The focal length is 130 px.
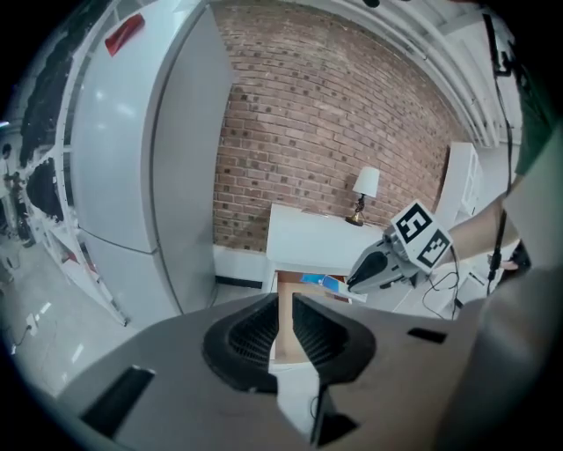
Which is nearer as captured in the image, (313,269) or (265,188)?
(313,269)

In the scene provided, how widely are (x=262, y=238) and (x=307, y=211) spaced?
380 mm

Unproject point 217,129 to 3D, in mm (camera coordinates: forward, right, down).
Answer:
(586, -348, -518)

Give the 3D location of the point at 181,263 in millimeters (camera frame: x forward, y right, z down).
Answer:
(486, -436, 168)

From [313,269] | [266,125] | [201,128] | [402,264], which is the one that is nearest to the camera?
[402,264]

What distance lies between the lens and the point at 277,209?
2.567 ft

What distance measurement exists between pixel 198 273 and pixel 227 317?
80.0 centimetres

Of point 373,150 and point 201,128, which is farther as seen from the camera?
point 373,150

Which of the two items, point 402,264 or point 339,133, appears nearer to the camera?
point 402,264

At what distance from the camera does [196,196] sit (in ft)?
1.837

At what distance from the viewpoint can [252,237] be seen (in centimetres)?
96.6

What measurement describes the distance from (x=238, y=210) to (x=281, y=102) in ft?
2.442

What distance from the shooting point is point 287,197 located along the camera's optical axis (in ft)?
2.873

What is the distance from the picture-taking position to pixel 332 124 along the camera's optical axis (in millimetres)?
711

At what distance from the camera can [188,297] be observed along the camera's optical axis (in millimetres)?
550

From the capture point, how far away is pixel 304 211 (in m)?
0.847

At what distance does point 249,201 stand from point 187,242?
0.459m

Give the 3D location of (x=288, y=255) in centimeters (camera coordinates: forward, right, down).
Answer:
(36.0, 1.8, 8.5)

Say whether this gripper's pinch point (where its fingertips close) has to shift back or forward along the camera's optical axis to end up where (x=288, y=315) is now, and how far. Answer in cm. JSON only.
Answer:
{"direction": "forward", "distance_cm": 32.5}

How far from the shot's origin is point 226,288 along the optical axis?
101.4 centimetres

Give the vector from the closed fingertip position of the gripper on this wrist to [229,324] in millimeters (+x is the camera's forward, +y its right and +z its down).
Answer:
(-52, -36, -1)

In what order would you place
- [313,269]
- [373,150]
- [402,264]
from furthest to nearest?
[373,150] > [313,269] > [402,264]

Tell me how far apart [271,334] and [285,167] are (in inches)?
33.11

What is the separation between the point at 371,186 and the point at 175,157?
97.3cm

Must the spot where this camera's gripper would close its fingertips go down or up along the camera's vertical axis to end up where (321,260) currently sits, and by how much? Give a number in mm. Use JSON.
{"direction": "down", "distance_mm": 50}

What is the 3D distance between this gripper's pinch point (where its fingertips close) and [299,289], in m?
0.473

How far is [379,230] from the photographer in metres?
0.880
